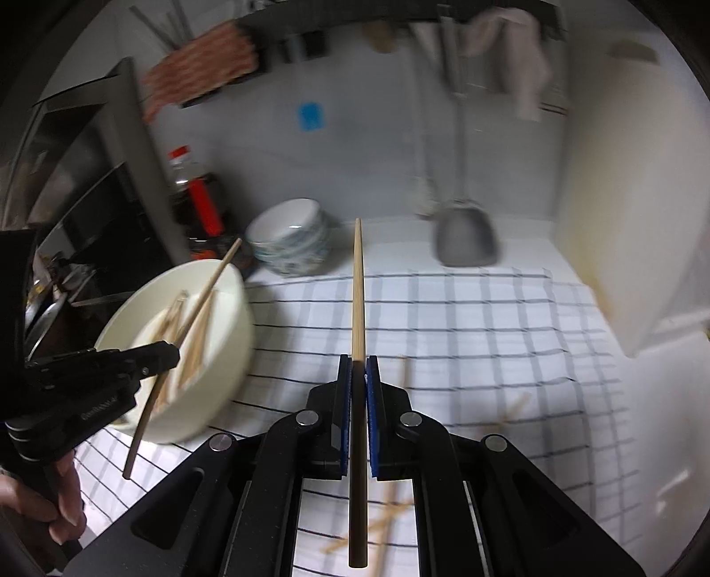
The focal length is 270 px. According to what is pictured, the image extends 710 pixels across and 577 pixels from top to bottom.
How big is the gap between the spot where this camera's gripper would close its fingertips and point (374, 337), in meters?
0.193

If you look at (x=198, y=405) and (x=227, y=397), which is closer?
(x=198, y=405)

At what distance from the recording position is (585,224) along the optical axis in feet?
0.950

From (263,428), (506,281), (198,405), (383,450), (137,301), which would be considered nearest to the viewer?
(383,450)

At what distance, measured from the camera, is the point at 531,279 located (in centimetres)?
30.7

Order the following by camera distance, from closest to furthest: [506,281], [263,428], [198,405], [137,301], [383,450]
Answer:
[383,450], [198,405], [263,428], [506,281], [137,301]

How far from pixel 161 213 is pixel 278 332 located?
355mm

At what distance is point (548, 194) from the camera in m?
0.358

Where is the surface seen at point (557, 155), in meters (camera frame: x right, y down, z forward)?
(0.326, -0.240, 0.306)

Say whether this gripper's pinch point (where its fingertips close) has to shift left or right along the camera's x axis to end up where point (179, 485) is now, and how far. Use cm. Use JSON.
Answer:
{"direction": "left", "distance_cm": 4.6}

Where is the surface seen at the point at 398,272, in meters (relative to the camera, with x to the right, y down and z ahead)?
(0.056, -0.040, 0.359)

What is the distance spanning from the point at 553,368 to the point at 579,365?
0.140 feet

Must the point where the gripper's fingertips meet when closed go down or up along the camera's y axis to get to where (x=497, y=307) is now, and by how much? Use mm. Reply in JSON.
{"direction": "up", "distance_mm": 30}

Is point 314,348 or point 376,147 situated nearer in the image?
point 314,348

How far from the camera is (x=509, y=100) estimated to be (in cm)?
26.8

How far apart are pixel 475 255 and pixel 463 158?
153 millimetres

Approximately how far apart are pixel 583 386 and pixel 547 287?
0.143m

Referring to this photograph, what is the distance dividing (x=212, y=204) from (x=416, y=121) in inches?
12.88

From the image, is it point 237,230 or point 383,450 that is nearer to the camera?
point 383,450

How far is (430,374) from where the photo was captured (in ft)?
0.890

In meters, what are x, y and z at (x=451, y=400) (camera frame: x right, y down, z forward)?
(0.094, 0.096, 0.246)

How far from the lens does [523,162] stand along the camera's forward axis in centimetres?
33.3

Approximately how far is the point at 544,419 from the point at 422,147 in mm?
384

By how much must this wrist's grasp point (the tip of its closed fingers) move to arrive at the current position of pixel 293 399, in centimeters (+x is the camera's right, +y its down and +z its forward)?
(-6.9, 6.8, 14.7)

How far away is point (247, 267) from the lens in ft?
1.509

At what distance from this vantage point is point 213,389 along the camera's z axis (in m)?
0.241

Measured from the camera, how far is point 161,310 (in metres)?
0.396
